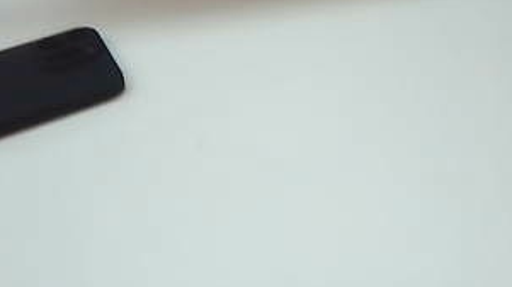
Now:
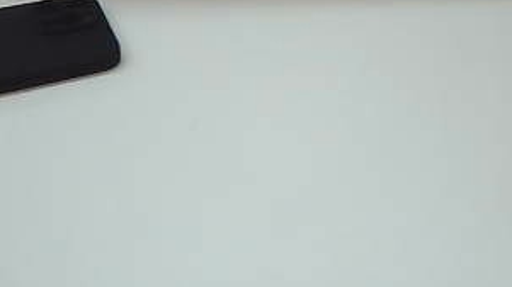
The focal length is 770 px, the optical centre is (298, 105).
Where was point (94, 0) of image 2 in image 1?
[94, 31]
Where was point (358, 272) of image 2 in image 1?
[368, 272]
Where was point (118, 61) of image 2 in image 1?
[122, 89]
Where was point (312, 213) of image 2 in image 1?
[320, 218]
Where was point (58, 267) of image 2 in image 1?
out of view
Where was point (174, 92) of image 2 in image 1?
[178, 113]
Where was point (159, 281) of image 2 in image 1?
out of view
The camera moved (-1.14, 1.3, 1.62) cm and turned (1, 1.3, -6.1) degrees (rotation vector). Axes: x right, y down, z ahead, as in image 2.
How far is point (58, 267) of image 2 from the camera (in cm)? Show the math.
In image 1: out of view, so can't triangulate
Depth by eye ≈ 37.4 cm
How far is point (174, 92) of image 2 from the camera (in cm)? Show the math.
In image 1: (178, 113)
Lens distortion: small
Corrected for the turn = (178, 113) rotated by (-1, -1.3, 6.1) degrees = (159, 113)
Shift in y = 113 - 92 = 21 px
Pixels from centre = 113 - 105 = 8 px
Depth = (focal length · move down - pixels from centre · move ahead) / shift = (770 · 1.3 - 8 · 1.62) / 21 = (1001 - 12.96) / 21 = 988.04 / 21 = 47.0 cm
